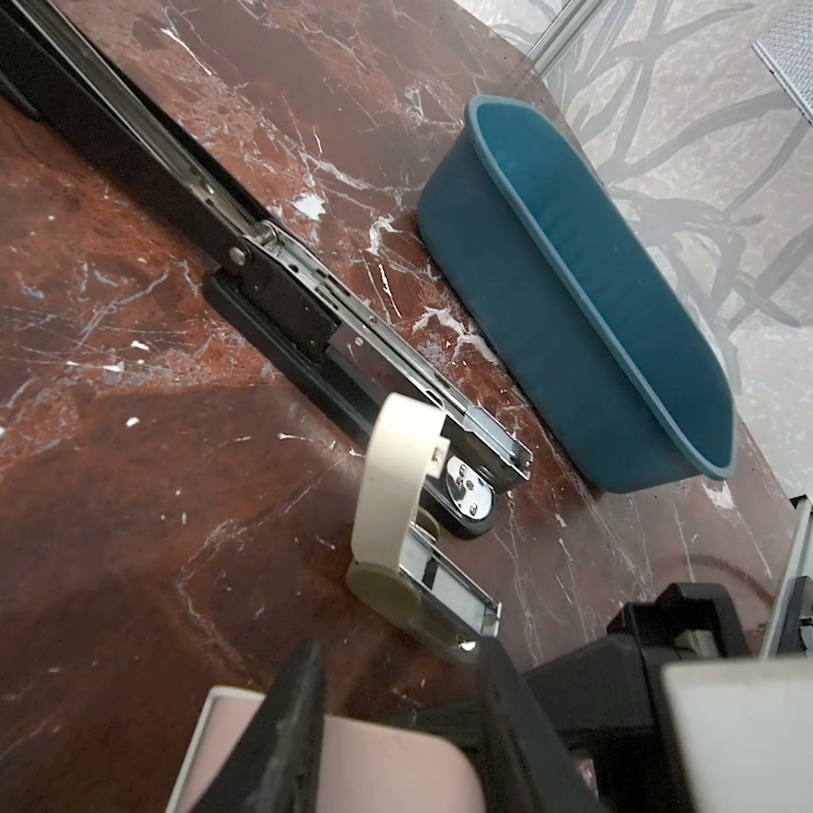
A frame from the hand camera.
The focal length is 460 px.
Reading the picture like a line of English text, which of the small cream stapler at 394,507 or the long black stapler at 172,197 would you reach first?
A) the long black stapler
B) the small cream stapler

A) the long black stapler

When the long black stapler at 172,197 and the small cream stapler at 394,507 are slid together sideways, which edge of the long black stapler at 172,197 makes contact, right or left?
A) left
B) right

B) right

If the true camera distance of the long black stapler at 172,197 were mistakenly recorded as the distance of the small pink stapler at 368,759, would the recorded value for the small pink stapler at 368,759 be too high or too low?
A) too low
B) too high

B) too high

